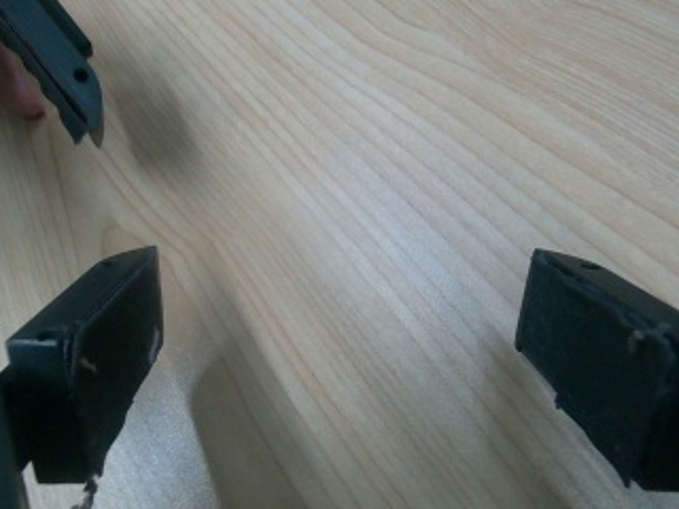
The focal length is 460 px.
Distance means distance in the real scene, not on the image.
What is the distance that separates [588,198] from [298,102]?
0.091 m

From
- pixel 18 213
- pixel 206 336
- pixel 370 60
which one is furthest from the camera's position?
pixel 370 60

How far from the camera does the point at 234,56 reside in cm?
16.8

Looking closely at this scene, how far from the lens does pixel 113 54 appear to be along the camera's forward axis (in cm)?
17.2

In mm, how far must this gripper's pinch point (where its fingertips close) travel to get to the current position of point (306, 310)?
10

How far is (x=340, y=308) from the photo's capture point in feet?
0.382

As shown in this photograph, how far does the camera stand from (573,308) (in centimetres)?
7.9

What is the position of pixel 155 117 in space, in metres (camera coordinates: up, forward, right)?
(0.047, 0.153, -0.063)

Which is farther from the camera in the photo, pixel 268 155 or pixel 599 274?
pixel 268 155

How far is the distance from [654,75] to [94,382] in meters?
0.177

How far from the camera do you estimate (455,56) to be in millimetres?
162

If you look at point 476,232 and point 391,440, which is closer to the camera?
point 391,440

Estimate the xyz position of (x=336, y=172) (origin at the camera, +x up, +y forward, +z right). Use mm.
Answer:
(24, 138, -1)

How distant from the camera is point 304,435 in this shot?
0.332 ft

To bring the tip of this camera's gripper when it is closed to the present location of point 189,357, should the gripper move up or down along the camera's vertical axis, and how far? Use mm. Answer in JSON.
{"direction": "down", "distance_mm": 19}

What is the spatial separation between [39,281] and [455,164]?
0.124 meters

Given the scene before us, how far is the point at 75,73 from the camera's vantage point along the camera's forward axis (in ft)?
0.319

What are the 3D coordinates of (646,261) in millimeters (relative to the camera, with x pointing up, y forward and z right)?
(-2, 120, 75)

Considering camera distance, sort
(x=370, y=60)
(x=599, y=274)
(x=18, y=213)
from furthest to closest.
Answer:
(x=370, y=60)
(x=18, y=213)
(x=599, y=274)

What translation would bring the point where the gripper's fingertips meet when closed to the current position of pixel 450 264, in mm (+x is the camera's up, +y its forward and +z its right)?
(4, 9, 31)

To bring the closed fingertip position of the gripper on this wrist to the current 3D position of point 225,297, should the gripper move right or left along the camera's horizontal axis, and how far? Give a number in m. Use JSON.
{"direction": "left", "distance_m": 0.027}

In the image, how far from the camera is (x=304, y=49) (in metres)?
0.167

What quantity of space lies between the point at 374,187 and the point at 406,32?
7.1 centimetres

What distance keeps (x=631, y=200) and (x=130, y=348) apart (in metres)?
0.128

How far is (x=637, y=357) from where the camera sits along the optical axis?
0.067 metres

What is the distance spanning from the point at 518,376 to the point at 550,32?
0.124 meters

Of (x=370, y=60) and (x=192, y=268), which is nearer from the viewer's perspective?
(x=192, y=268)
